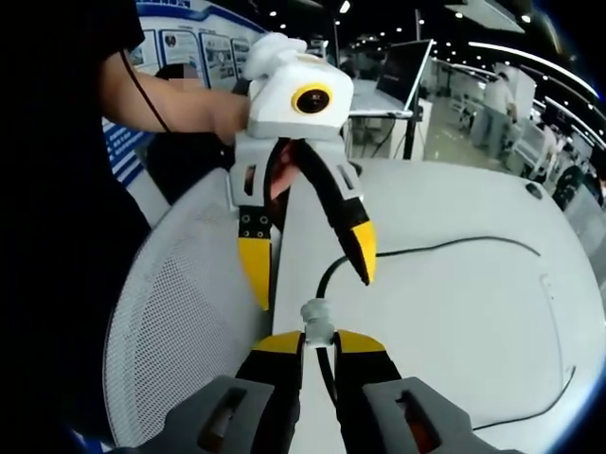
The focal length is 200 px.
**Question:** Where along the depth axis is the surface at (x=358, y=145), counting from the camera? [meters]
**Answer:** 2.234 meters

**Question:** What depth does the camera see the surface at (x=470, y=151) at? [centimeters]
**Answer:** 223.9 centimeters

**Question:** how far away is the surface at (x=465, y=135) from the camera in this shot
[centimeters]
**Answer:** 264.8 centimeters

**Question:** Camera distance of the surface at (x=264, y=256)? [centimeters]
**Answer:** 12.9 centimeters

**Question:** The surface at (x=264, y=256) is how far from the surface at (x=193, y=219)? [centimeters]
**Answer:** 16.1 centimeters

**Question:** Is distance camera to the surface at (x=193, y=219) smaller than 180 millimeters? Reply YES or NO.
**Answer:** NO

